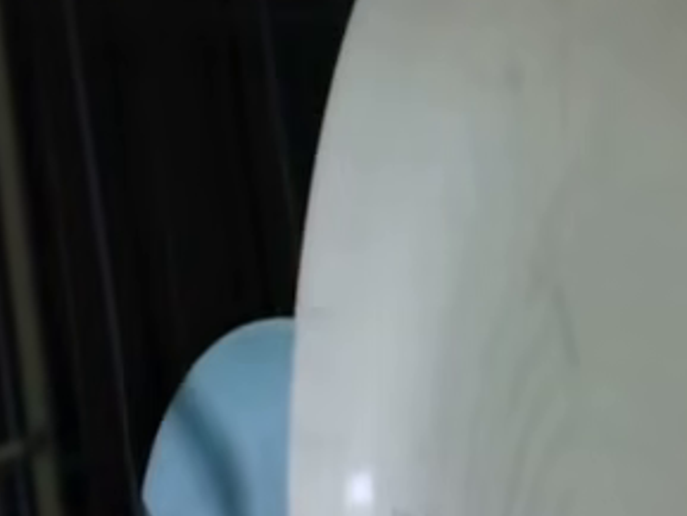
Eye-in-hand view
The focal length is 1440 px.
The point at (136, 210) lies at roughly 45.4 centimetres from the camera.
The point at (153, 86) appears at a camera distance of 46.5 centimetres.
From where the picture was taken, the point at (248, 181) is about 47.4 centimetres away.
From the look of it, the point at (93, 460) is 42.3 centimetres from the camera.
A straight line from the point at (236, 407) to the point at (267, 429) would be 1.0 centimetres long.
The distance between the lens and the point at (131, 341) is 44.2 centimetres.
